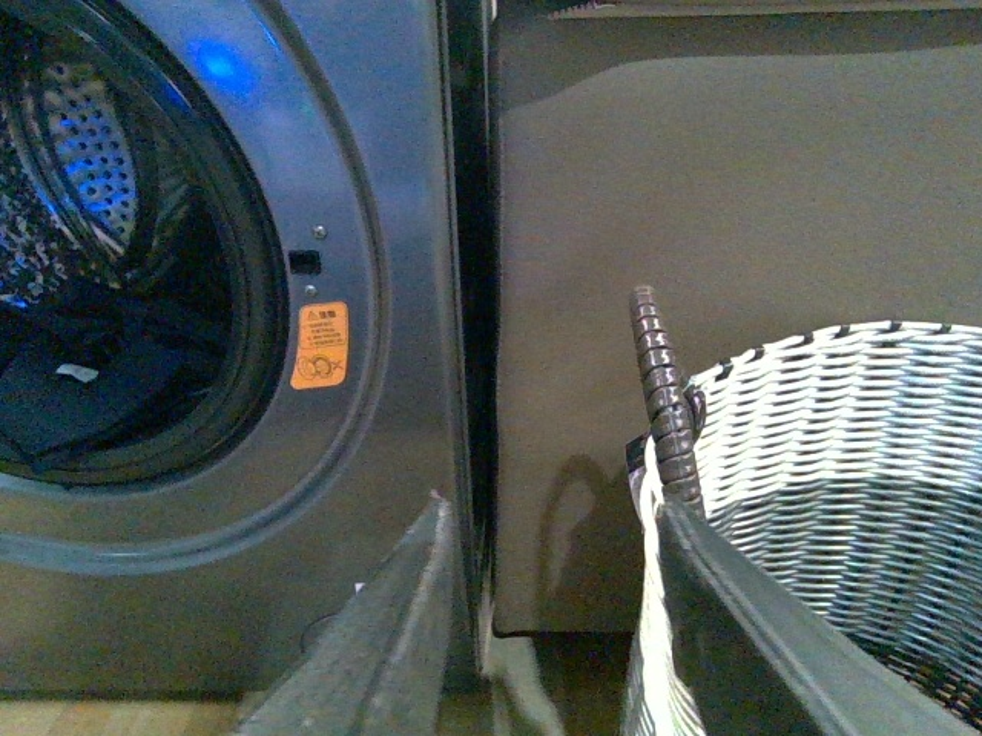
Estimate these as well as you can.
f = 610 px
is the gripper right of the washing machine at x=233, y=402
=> yes
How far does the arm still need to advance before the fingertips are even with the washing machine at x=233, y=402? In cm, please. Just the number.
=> 27.5
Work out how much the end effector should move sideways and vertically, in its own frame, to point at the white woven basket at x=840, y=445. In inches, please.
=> right: 9.4; down: 7.4
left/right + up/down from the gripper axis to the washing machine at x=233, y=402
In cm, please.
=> left: 18.5; down: 15.5
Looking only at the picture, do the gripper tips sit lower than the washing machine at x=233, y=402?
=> yes
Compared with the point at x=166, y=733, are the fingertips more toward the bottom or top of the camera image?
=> top
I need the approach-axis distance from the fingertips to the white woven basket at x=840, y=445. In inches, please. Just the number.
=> 10.7
